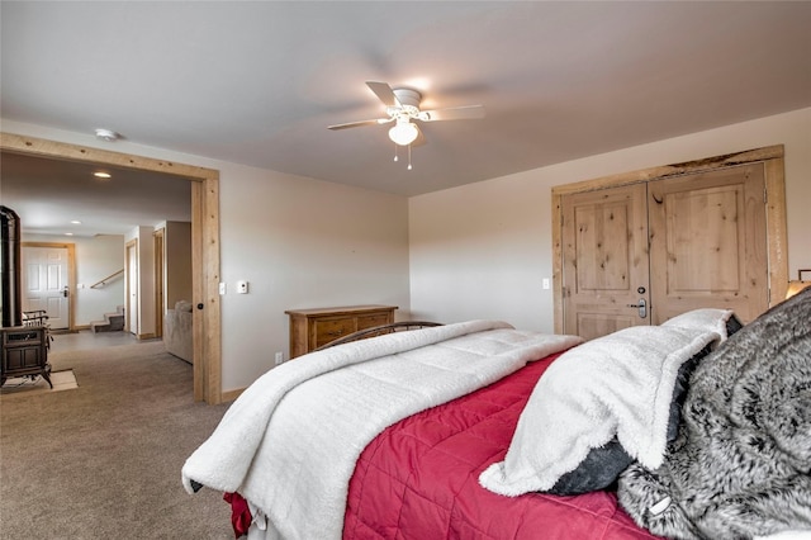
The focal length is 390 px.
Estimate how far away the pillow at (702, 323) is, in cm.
156.6
